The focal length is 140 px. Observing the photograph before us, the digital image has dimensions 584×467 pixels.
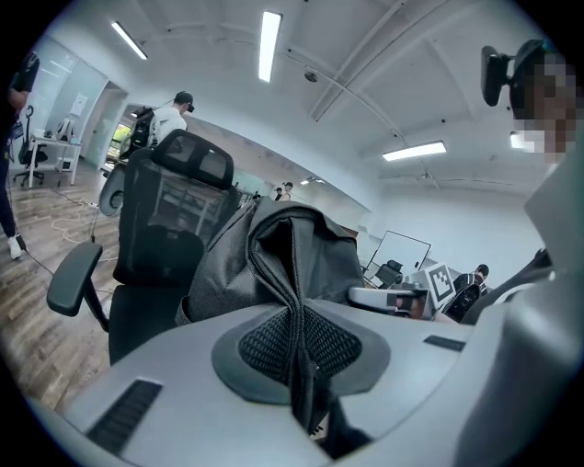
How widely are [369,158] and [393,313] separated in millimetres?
3815

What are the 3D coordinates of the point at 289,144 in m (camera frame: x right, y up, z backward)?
(-0.064, 2.017, -2.830)

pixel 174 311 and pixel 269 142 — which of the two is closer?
pixel 174 311

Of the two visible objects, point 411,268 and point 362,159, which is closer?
point 411,268

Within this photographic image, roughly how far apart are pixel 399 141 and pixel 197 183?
3.38 meters

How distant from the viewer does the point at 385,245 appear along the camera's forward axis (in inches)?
114.30

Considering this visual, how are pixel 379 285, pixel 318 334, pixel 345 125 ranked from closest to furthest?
pixel 318 334 < pixel 379 285 < pixel 345 125

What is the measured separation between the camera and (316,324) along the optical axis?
3.32 inches

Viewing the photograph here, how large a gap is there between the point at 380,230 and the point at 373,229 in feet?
0.69

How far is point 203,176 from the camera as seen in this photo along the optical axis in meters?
0.53

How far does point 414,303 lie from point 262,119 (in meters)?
3.69

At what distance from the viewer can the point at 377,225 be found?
339.9 cm

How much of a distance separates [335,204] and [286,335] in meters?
4.89

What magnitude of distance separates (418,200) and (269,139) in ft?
12.15

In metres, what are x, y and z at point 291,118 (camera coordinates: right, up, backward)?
(-0.023, 2.644, -2.629)

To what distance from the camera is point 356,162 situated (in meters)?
3.19

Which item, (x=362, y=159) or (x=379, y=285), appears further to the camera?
(x=362, y=159)

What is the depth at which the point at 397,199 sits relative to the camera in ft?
9.99

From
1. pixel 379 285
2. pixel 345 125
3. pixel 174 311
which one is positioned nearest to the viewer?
pixel 174 311

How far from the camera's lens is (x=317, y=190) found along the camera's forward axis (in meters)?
4.72

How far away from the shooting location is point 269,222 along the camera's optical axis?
0.12 metres

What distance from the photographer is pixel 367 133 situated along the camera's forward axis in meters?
2.40

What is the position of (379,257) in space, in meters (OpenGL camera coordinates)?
(2.049, -0.577, -2.925)
